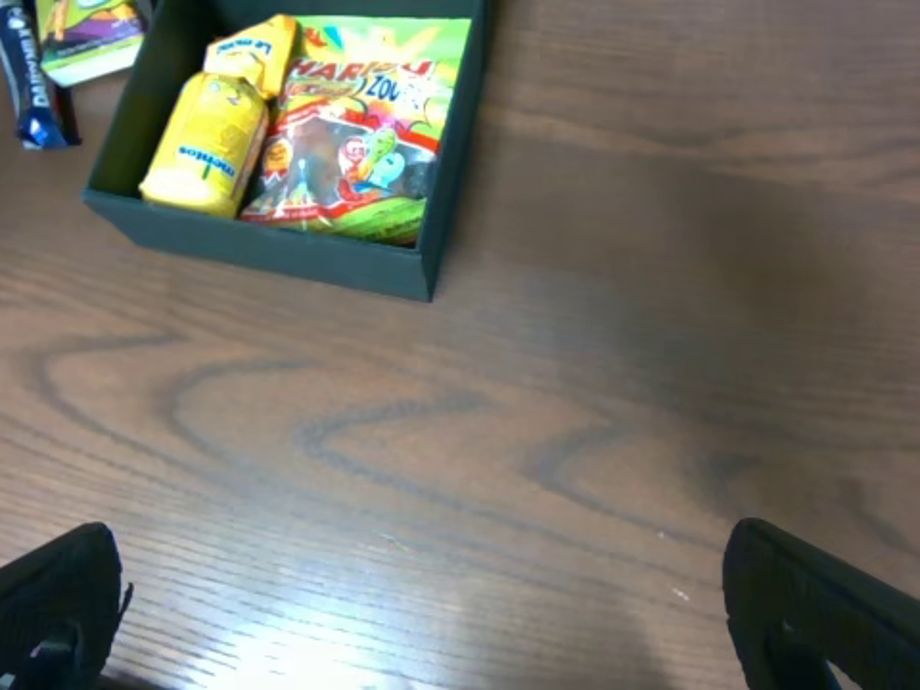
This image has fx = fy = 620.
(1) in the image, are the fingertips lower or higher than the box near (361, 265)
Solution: lower
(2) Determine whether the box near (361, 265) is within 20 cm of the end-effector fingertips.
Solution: no
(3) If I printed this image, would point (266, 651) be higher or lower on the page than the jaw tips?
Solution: lower
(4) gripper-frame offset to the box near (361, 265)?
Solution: left: 3.1 cm, then down: 3.6 cm, then forward: 26.7 cm
